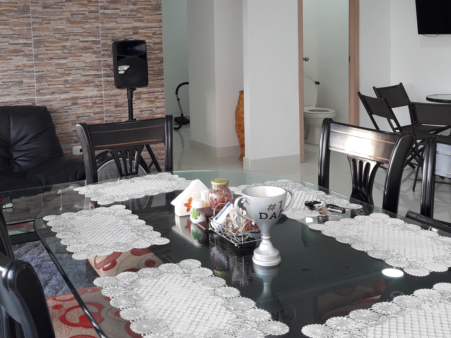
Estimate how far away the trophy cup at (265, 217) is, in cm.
171.7
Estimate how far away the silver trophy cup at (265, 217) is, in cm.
171.7
